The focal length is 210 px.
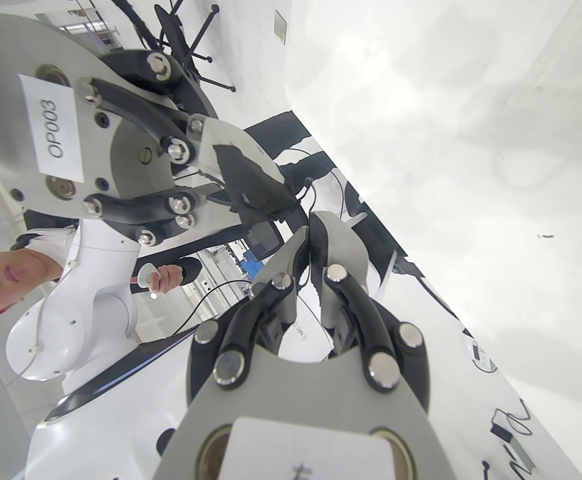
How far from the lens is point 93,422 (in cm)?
26.5

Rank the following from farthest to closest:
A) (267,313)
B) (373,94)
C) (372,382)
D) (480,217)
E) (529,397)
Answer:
1. (529,397)
2. (373,94)
3. (480,217)
4. (267,313)
5. (372,382)

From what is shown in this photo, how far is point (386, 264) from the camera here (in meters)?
0.724

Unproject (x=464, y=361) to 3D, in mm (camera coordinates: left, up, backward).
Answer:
(-1179, -1037, -1529)

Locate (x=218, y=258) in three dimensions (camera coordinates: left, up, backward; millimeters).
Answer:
(1734, -659, -3883)

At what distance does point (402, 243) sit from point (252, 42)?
1958 millimetres

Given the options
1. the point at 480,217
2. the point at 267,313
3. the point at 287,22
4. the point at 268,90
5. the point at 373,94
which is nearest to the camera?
the point at 267,313

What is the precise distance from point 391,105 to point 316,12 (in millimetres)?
180

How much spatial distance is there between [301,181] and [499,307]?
89.5 centimetres

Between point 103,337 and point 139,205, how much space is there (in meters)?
0.423

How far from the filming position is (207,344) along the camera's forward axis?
7.0cm

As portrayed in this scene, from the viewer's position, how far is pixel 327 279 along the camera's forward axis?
0.081 m

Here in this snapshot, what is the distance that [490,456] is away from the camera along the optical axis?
1.922m

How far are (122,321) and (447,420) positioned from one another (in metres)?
3.467

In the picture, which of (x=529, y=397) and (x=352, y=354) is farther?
(x=529, y=397)

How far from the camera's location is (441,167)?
0.271 meters

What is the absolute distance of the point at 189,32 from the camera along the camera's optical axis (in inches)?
91.86

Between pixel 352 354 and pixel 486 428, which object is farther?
pixel 486 428

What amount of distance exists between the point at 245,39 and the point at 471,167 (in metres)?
2.089

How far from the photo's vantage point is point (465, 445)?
2256 mm

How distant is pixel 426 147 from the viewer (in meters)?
0.274

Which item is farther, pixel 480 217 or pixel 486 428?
pixel 486 428

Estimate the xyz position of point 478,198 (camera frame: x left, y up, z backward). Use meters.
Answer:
(-0.214, 0.033, -0.256)
